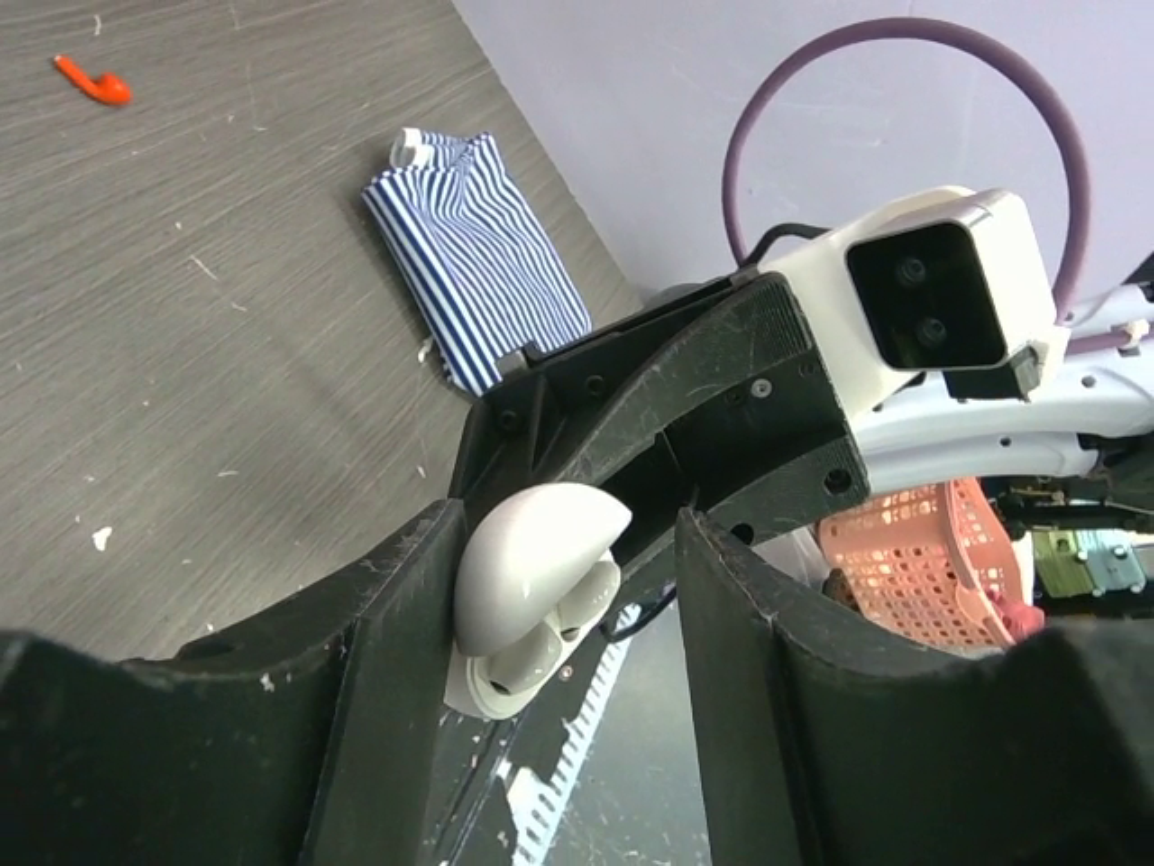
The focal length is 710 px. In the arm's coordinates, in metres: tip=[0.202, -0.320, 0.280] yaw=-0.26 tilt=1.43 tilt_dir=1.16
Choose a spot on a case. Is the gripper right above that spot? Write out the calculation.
Case: at (532, 585)
Spot straight below the gripper: (566, 516)
Error right in the picture ~ -0.016 m
Error up in the picture ~ -0.020 m
Picture right, in the arm's axes = (cos(yaw), sin(yaw)) = (cos(-0.26), sin(-0.26)) = (0.966, -0.257)
Picture up, in the arm's axes = (-sin(yaw), cos(yaw)) = (0.257, 0.966)
Move = error right * picture right + error up * picture up = -0.016 * (0.966, -0.257) + (-0.020) * (0.257, 0.966) = (-0.021, -0.015) m
Goal = tip + move = (0.202, -0.320) + (-0.021, -0.015) = (0.181, -0.335) m
Length of the move = sqrt((-0.021)**2 + (-0.015)**2) = 0.026 m
Lined up (within 0.02 m)? 0.026 >= 0.02, so no
